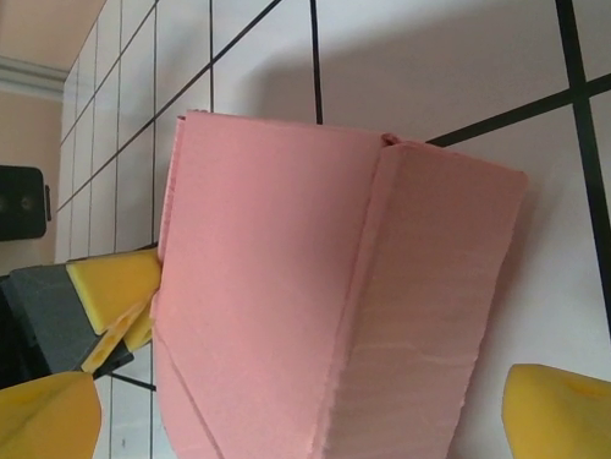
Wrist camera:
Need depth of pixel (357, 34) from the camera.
That's 7.3 inches.
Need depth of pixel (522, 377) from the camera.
That's 3.5 inches.
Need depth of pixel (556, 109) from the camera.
That's 4.9 inches.
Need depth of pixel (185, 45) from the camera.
That's 13.0 inches.
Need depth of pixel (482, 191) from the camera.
That's 4.1 inches.
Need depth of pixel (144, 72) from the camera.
That's 15.6 inches.
